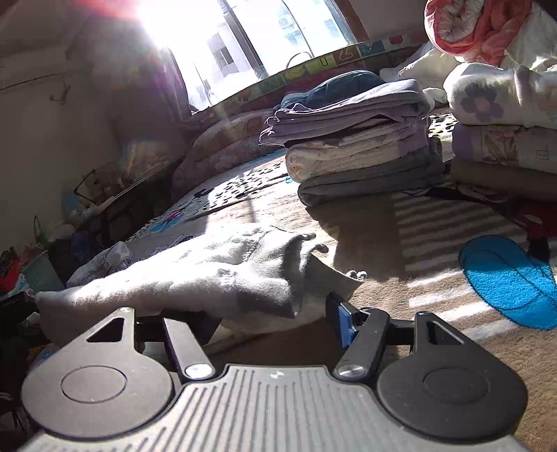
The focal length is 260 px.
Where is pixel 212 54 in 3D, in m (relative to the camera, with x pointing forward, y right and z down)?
(1.520, -0.453, -1.313)

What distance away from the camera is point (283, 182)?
0.671 m

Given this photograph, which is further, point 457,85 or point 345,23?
point 345,23

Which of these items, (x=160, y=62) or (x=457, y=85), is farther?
(x=160, y=62)

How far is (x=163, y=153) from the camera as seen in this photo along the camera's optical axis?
1.915 meters

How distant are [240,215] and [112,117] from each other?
7.122 ft

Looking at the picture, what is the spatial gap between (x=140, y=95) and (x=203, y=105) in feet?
2.027

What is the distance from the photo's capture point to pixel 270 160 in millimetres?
1051

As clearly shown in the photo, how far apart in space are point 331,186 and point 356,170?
0.162 feet

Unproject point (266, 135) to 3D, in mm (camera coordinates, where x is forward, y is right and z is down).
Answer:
(436, -16, -176)

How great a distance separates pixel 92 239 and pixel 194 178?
773 millimetres

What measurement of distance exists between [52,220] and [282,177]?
1654 millimetres

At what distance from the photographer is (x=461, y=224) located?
234 mm

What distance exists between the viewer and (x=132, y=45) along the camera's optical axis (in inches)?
56.15

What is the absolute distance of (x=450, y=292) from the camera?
177 mm

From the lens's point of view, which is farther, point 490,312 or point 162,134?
point 162,134

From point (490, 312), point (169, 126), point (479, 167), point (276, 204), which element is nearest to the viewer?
point (490, 312)

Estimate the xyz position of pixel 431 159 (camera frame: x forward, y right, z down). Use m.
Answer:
(0.323, 0.232, -0.112)

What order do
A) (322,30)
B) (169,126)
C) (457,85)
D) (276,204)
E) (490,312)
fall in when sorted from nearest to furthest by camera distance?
(490,312) < (457,85) < (276,204) < (322,30) < (169,126)

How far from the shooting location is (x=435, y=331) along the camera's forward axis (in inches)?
2.83

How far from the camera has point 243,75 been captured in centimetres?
158.3

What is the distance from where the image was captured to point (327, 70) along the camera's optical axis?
132.8cm

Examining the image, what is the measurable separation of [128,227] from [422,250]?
2.215m
